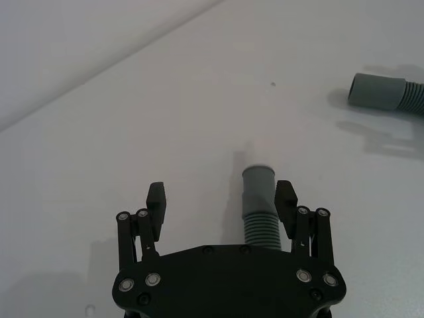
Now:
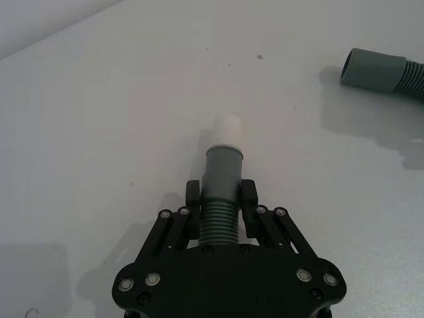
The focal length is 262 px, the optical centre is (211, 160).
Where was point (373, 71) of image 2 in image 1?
[376, 92]
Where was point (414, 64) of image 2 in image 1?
[413, 84]
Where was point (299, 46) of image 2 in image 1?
[309, 73]
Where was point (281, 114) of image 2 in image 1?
[294, 133]
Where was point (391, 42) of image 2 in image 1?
[396, 63]
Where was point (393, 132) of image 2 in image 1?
[399, 146]
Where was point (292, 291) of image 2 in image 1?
on the gripper
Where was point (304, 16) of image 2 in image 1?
[313, 46]
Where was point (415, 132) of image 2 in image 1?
[421, 145]
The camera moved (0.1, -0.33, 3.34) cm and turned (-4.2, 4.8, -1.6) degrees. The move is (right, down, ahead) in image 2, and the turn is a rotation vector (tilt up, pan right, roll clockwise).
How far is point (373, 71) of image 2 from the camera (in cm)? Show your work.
Same point in image 1: (376, 92)
Lens distortion: small
Without the rotation = (376, 92) rotated by (4.2, -4.8, 1.6) degrees = (352, 79)
Shift in x = 352 - 373 = -21 px
Pixels from centre = 352 - 211 = 141 px
Depth = (focal length * move right - pixels from centre * move ahead) / shift = (262 * 0.1 - 141 * 3.34) / (-21) = (26.2 - 470.94) / (-21) = -444.74 / (-21) = 21.2 cm
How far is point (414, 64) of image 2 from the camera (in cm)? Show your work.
Same point in image 1: (413, 84)
Lens distortion: small
Without the rotation = (413, 84) rotated by (4.2, -4.8, 1.6) degrees = (386, 73)
Shift in x = 386 - 414 = -28 px
Pixels from centre = 386 - 211 = 175 px
Depth = (focal length * move right - pixels from centre * move ahead) / shift = (262 * 0.1 - 175 * 3.34) / (-28) = (26.2 - 584.5) / (-28) = -558.3 / (-28) = 19.9 cm
